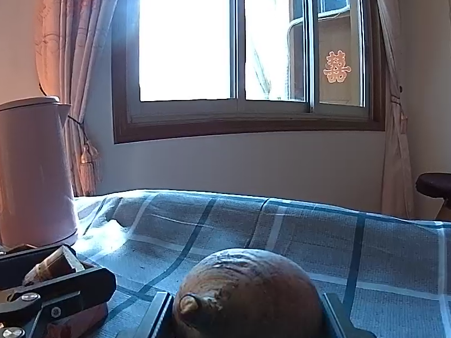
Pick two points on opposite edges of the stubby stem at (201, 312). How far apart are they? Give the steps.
Real span ≈ 1.1 cm
Opposite edges: (178, 307), (215, 315)
Span in pixels = sqrt((215 - 178)^2 + (315 - 307)^2) = 38 px
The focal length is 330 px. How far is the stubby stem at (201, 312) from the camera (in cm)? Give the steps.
Depth = focal length * real span / span in pixels = 330 * 1.1 / 38 = 9.6 cm
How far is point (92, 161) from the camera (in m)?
1.042
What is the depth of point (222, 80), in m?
1.481
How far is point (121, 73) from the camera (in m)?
1.106
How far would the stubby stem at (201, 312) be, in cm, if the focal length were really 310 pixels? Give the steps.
Depth = focal length * real span / span in pixels = 310 * 1.1 / 38 = 9.0 cm
